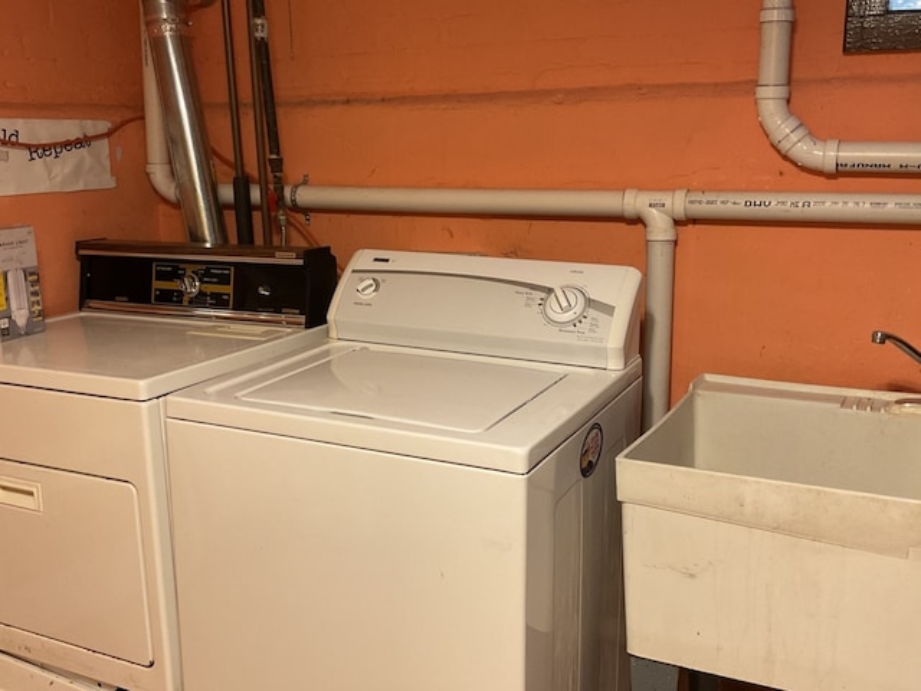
[INFO] the white pvc pipe located at (x=461, y=202) distance from lens: 2.93 m.
[INFO] the pvc pipe elbow located at (x=793, y=133) range from camera: 2.63 m.
[INFO] sensor-to-point at (x=364, y=97) distance: 3.07 m.
[INFO] Distance (the white pvc pipe located at (x=461, y=202), the point at (x=681, y=484)): 0.92 m.
[INFO] depth reading for the point at (x=469, y=120): 2.96 m.
